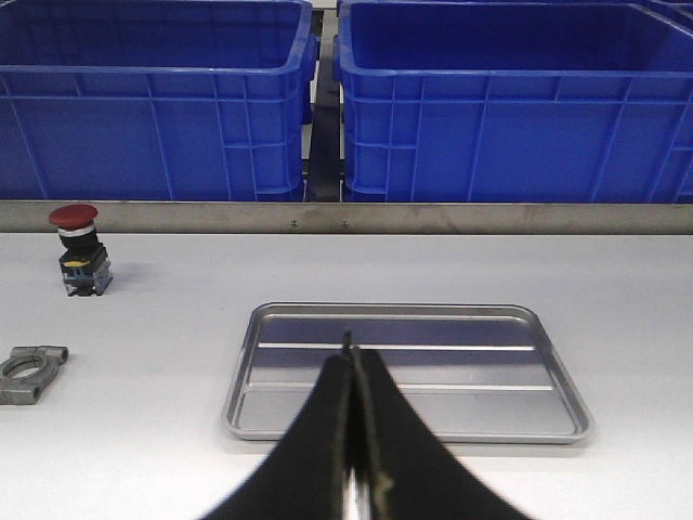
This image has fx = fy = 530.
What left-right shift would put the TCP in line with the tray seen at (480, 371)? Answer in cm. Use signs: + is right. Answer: 9.8
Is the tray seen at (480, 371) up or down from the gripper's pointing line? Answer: down
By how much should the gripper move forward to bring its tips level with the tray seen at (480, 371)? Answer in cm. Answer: 23.2
